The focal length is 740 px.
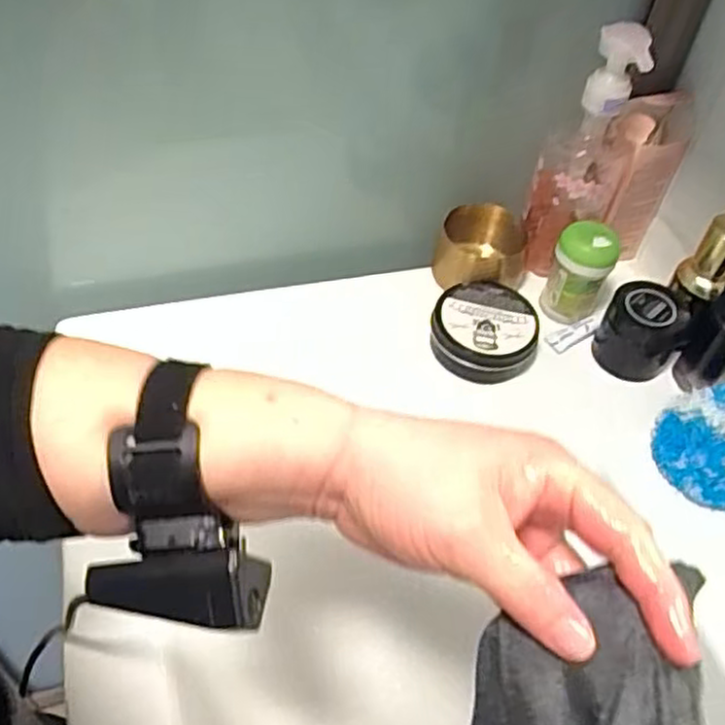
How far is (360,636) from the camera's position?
51.4cm

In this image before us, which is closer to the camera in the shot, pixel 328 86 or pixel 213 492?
pixel 213 492

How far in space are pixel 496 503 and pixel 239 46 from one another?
1.111m

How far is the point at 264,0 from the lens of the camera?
107.1 cm

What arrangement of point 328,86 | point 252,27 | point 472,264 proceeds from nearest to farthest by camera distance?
point 472,264
point 252,27
point 328,86

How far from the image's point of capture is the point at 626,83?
21.20 inches

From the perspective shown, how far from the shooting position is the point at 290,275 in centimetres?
61.8

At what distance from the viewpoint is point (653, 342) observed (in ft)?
1.855

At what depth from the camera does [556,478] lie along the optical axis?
266mm

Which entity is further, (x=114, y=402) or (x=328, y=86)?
(x=328, y=86)

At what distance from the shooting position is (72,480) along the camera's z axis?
0.282 meters

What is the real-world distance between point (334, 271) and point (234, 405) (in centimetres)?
35.9

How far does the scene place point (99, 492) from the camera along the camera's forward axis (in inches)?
11.29

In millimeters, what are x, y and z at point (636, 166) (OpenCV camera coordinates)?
(221, -158, 595)

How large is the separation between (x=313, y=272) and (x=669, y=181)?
12.20 inches

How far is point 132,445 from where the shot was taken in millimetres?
281

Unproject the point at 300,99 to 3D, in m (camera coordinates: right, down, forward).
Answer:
(-0.110, -0.468, 1.308)

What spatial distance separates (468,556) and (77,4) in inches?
44.65

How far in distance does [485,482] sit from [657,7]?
468mm

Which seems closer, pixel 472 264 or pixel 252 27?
pixel 472 264

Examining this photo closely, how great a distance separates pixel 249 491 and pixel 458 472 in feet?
0.274

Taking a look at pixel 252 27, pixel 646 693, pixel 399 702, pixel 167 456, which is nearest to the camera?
pixel 646 693

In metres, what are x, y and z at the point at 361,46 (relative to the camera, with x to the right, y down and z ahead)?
(-0.002, -0.477, 1.109)
